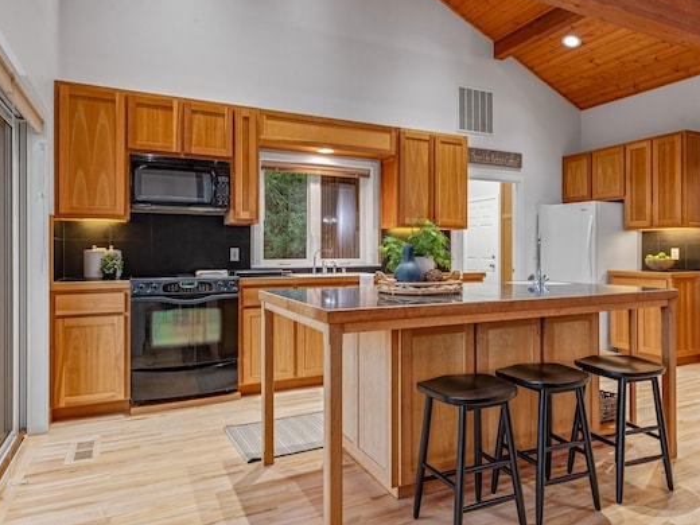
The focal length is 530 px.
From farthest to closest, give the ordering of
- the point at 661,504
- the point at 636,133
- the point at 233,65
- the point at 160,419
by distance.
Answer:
the point at 636,133
the point at 233,65
the point at 160,419
the point at 661,504

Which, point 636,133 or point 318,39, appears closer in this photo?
point 318,39

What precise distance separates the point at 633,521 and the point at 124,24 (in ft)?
15.7

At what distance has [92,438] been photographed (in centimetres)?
348

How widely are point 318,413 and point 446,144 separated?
2.96 m

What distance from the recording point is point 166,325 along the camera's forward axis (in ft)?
13.1

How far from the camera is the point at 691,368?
5174mm

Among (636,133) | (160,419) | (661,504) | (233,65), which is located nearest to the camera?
(661,504)

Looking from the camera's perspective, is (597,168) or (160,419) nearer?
(160,419)

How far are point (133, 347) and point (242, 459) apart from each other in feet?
4.55

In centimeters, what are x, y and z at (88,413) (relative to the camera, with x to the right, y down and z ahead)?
(-187, 108, 391)

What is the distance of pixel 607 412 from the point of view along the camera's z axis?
3472 mm

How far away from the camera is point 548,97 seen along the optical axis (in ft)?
21.1

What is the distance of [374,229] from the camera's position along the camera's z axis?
17.6 feet

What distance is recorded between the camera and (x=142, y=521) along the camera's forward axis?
2.39 meters

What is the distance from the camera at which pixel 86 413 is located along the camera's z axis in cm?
390

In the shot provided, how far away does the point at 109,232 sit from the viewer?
4365mm

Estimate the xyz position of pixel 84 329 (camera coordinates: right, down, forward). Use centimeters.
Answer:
(-185, 46, 380)

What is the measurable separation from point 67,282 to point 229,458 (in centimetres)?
177

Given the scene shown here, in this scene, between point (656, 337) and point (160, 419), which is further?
point (656, 337)

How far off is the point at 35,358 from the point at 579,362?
131 inches

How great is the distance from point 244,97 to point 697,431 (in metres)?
4.34

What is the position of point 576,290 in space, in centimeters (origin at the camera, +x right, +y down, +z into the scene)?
(123, 15, 281)
